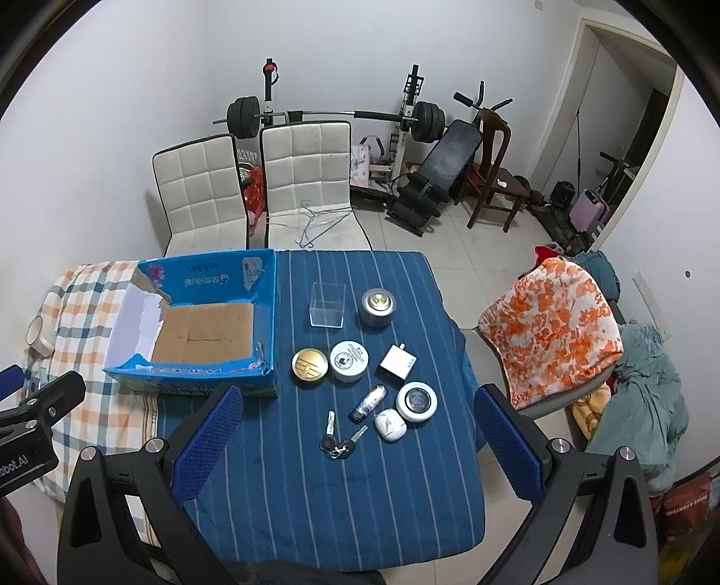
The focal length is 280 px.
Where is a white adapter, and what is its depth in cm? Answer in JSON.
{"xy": [397, 362], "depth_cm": 48.9}
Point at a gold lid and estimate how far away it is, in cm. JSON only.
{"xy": [308, 366], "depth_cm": 46.9}
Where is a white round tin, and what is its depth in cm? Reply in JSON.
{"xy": [348, 361], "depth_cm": 47.3}
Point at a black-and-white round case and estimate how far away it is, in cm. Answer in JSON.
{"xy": [417, 400], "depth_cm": 45.2}
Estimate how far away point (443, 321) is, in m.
0.579
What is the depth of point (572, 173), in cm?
212.4
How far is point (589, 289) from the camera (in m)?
0.536
